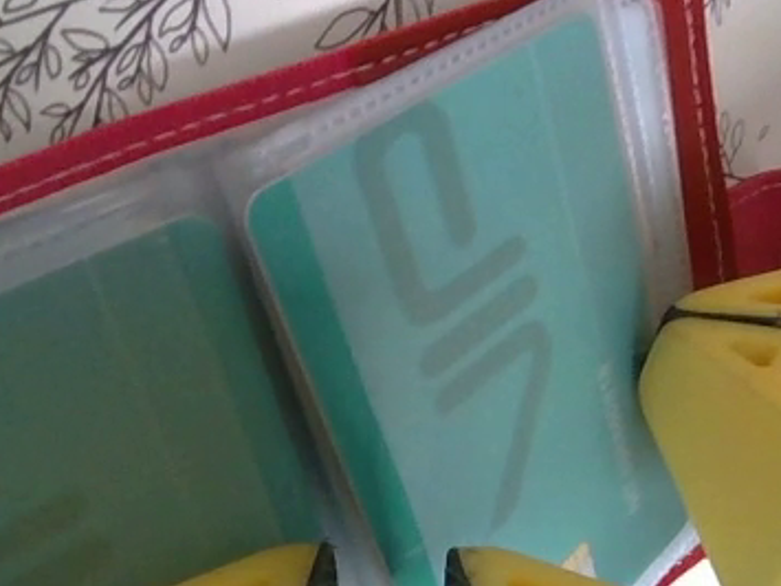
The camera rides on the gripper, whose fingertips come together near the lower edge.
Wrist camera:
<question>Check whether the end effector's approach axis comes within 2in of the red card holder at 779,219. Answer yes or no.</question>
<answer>No.</answer>
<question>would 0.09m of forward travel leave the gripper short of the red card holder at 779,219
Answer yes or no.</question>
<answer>No.</answer>
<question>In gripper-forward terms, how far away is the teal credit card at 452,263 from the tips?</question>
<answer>0.020m.</answer>
